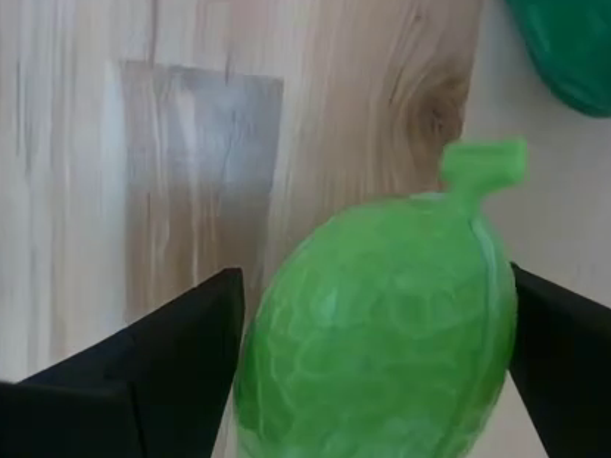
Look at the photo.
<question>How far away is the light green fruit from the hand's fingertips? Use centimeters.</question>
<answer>Roughly 3.0 centimeters</answer>
